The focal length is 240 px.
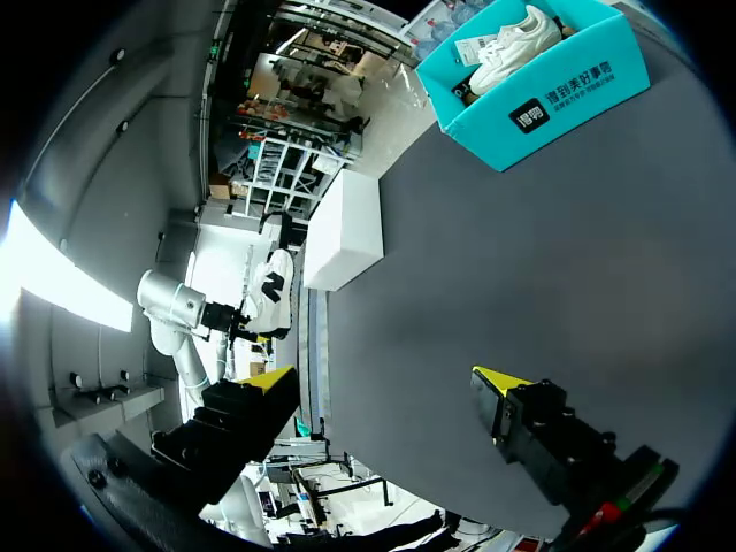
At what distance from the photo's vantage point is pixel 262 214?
437.7 centimetres

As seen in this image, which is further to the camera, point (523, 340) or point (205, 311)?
point (205, 311)

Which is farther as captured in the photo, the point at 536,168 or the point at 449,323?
the point at 449,323

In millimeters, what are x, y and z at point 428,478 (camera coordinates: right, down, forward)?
(101, 458, 421)

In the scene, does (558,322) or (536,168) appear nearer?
(558,322)

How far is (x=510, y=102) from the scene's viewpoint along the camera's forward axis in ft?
0.774

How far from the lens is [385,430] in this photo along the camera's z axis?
590 mm

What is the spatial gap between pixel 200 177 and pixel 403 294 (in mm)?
5211

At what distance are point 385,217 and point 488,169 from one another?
374 millimetres

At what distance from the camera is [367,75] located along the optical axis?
3.677 metres

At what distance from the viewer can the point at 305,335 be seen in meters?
1.401

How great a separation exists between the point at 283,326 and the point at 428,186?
1.687ft

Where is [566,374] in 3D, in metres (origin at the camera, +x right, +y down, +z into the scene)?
(0.257, 0.129, 0.254)

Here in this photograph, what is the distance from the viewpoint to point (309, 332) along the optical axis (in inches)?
52.83

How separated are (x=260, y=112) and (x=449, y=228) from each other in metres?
3.346

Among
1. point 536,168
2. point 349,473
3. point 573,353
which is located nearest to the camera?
point 573,353

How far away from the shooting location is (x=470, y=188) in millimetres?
452

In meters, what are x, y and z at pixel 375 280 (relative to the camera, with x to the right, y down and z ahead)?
(-0.030, -0.009, 0.734)

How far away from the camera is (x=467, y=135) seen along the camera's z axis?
0.308m

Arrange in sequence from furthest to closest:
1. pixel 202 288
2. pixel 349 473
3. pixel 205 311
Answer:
pixel 202 288, pixel 349 473, pixel 205 311

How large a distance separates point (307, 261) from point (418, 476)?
2.727 ft

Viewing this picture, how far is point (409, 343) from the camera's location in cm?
56.2

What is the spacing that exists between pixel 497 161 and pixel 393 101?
307.2 cm
